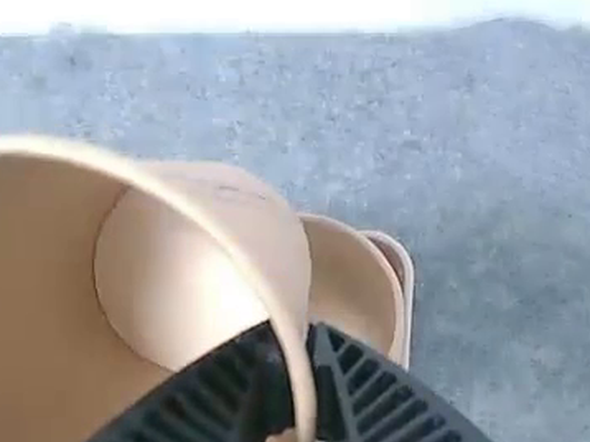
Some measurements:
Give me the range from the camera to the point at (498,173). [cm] I'd say 42.8cm.
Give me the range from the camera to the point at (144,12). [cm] Its depth is about 55.3cm.
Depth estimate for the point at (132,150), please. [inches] I'd say 18.4in.
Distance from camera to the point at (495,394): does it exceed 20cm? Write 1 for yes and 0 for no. 1
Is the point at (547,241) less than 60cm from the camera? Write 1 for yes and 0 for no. 1
